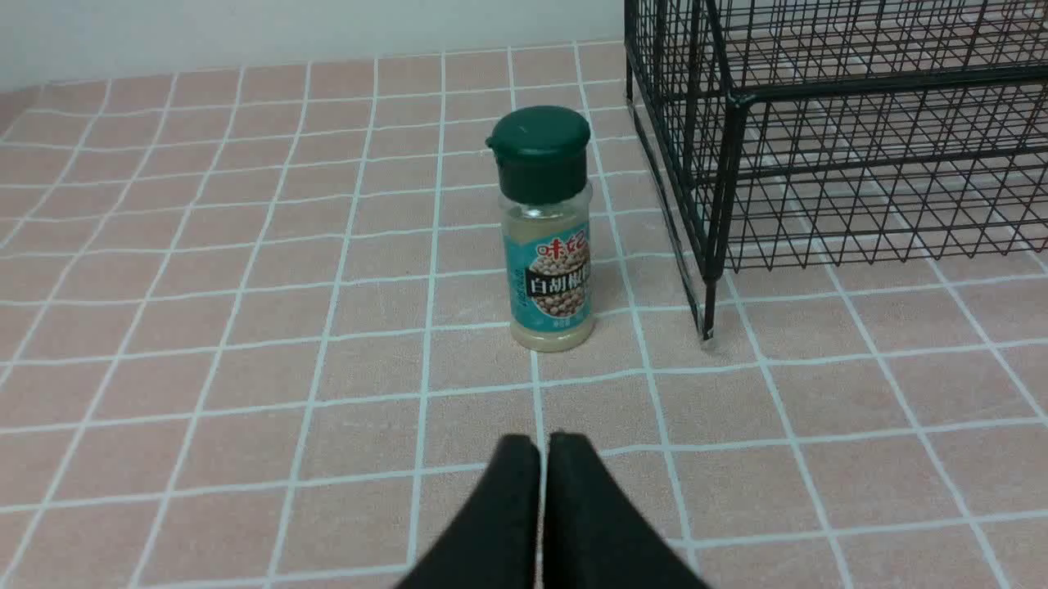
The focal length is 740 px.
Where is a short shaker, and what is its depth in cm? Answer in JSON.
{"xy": [547, 228], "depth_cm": 28.3}
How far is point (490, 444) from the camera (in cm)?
29.1
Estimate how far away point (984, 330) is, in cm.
32.4
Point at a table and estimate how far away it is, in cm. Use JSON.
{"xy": [205, 409], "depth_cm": 31.1}
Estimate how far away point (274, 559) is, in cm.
25.8
